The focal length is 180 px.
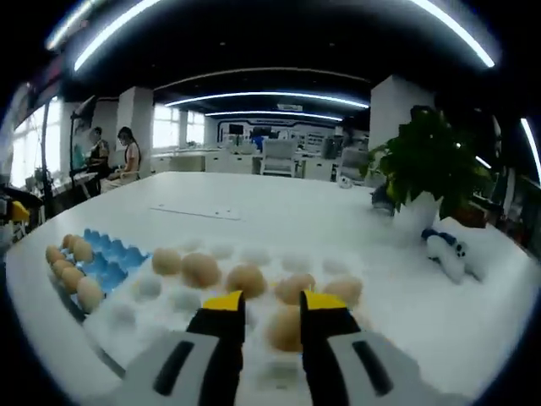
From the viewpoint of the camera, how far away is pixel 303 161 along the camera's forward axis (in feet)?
8.27

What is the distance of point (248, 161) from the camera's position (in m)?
2.48

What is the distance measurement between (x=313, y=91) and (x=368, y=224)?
4839mm

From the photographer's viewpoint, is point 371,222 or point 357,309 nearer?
point 357,309

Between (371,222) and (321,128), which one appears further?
(321,128)

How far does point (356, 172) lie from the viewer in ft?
7.82

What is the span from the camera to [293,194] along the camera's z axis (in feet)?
2.10

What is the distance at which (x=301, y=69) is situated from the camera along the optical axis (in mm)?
2765

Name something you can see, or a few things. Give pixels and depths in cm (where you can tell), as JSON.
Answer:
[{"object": "white tray", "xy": [144, 315], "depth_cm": 11.4}, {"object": "small white toy", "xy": [444, 245]}, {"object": "potted plant", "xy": [427, 161]}]

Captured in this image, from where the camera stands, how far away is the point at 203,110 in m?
5.54

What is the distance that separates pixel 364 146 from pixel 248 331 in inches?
260.70

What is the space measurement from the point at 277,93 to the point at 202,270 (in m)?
5.18

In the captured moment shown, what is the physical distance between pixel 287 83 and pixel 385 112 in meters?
2.64

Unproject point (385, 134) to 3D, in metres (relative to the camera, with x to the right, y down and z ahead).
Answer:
(1.956, -1.291, 2.420)

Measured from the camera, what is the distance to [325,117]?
540.4cm

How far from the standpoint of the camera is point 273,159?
243.5 centimetres

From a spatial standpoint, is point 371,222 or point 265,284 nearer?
point 265,284

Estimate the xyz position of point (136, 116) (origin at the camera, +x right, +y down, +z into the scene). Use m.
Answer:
(-3.135, -2.142, 2.742)
